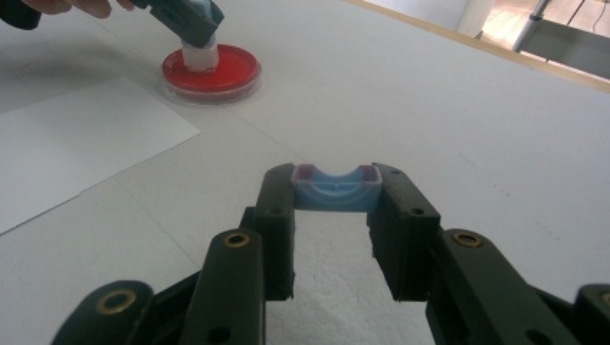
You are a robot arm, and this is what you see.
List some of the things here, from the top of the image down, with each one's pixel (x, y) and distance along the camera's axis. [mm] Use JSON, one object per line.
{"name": "red round lid container", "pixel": [236, 74], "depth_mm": 250}
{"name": "white paper sheet", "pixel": [53, 150], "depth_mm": 190}

